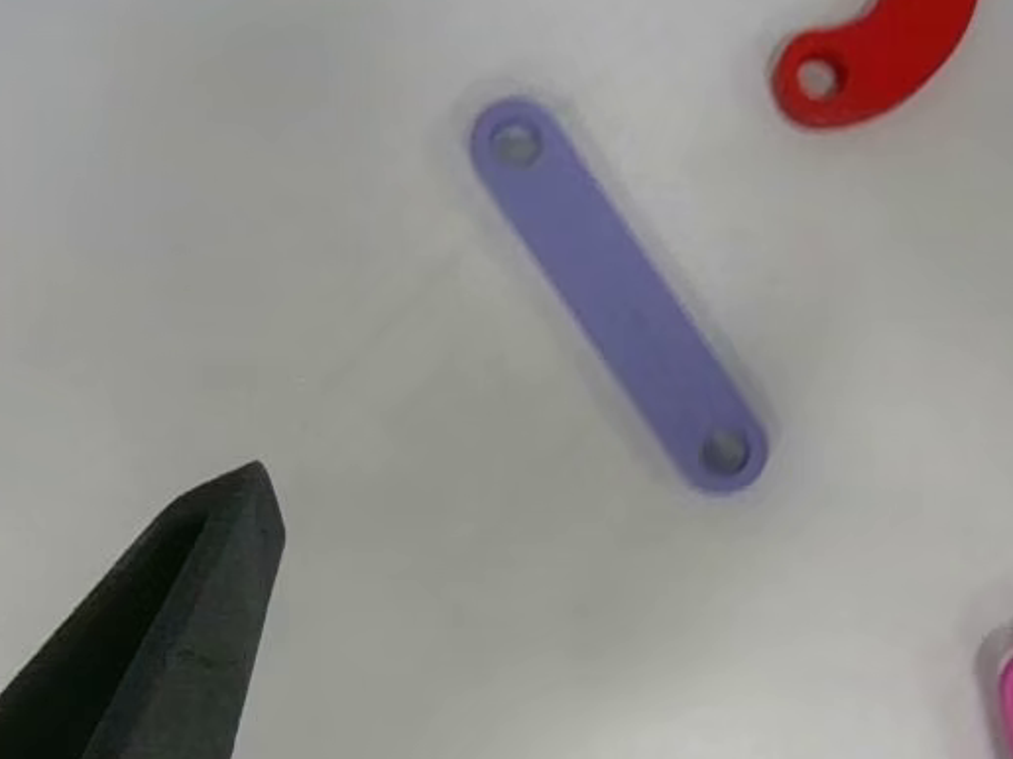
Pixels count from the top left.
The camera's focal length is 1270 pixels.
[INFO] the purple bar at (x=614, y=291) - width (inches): 0.7
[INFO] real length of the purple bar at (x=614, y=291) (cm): 8.8
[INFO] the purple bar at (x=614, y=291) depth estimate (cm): 24.5
